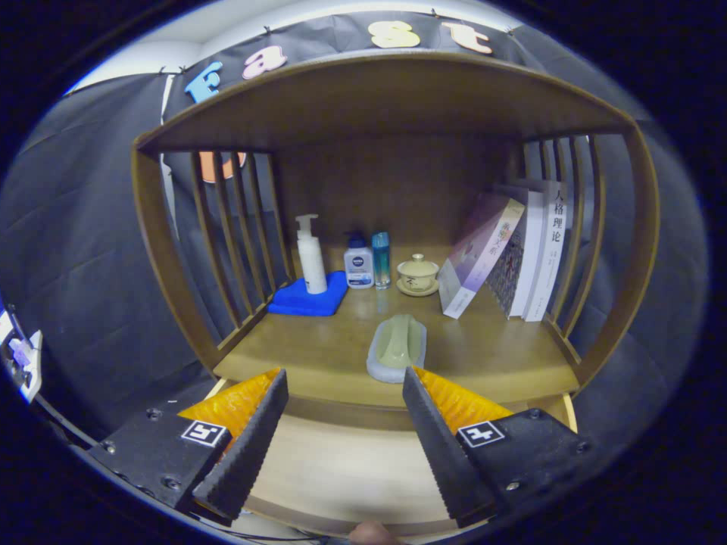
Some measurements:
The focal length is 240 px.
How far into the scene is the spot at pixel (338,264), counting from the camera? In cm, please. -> 56.4 cm
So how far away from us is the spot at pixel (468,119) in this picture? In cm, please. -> 26.0 cm
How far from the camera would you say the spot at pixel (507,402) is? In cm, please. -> 21.3 cm
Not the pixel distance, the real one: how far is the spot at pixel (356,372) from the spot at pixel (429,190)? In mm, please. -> 403 mm
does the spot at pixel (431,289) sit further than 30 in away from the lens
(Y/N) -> N
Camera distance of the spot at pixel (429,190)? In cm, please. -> 45.7 cm
